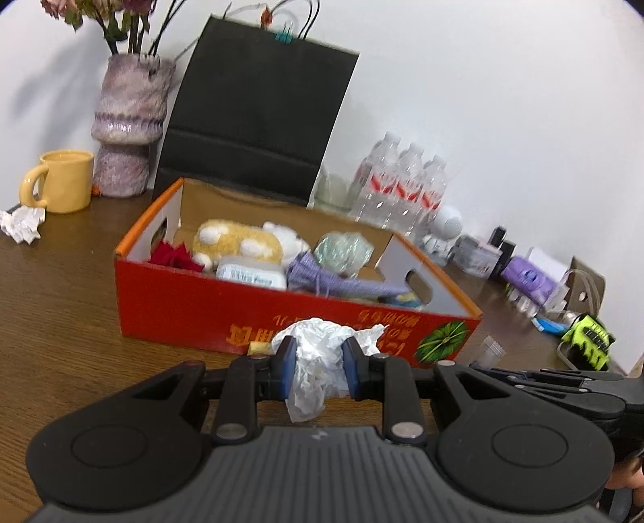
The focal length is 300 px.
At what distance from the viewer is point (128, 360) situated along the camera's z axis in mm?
180

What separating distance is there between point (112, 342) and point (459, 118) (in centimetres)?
74.2

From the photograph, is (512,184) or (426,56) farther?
(512,184)

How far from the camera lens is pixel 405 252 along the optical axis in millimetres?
430

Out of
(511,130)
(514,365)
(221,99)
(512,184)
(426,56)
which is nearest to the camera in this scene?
(514,365)

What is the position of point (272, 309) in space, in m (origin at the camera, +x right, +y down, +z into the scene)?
(-0.034, 0.028, 0.208)

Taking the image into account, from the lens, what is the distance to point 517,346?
1.349 feet

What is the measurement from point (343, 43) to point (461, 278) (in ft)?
1.850

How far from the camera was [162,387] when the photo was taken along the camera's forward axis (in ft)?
0.254

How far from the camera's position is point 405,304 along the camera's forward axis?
1.122 ft

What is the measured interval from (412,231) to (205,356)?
0.553 meters

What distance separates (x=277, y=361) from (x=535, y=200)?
3.138 ft

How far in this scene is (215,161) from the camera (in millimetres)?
428

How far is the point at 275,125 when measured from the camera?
1.384ft

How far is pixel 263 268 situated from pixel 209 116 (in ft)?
0.937

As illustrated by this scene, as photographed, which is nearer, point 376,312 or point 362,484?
point 362,484

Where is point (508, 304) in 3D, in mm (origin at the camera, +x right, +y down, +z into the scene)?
(431, 81, 591)

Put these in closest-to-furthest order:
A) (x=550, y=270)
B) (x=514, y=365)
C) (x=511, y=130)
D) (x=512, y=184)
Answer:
(x=514, y=365), (x=550, y=270), (x=511, y=130), (x=512, y=184)

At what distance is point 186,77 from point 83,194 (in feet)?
0.766

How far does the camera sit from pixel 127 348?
0.188 meters

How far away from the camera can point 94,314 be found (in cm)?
20.0

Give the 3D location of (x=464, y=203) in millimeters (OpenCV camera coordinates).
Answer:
(367, -168, 695)

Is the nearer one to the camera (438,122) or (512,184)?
(438,122)
